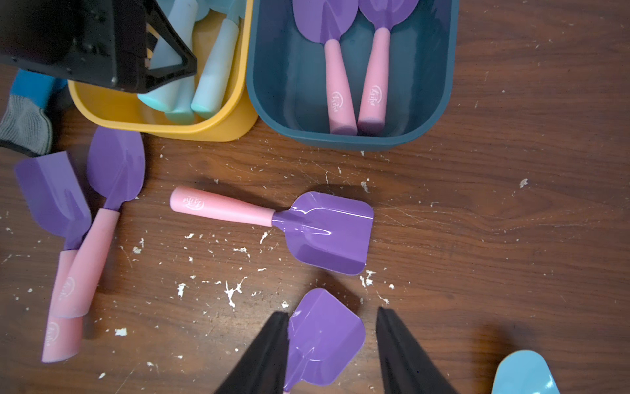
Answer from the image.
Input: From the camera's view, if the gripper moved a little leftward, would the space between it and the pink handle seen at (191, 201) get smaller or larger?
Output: smaller
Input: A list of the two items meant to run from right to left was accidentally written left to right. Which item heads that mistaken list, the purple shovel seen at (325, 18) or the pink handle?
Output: the pink handle
